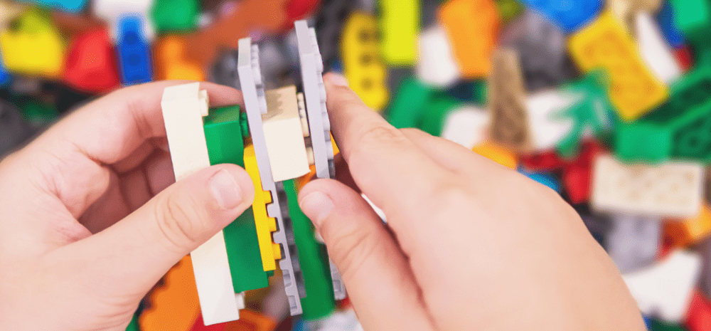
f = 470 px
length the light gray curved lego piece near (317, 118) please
Tip to tip, the light gray curved lego piece near (317, 118) measures about 6.9 centimeters.

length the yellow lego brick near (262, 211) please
Tip to tip, the yellow lego brick near (262, 211) measures about 3.4 centimeters.

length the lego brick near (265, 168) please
Tip to tip, the lego brick near (265, 168) measures about 7.1 centimeters.

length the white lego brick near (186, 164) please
Tip to tip, the white lego brick near (186, 164) measures about 6.4 centimeters.

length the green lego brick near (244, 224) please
Tip to tip, the green lego brick near (244, 224) measures about 5.0 centimeters.

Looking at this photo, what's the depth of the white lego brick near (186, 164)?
In camera coordinates, the white lego brick near (186, 164) has a depth of 12.3 centimeters.

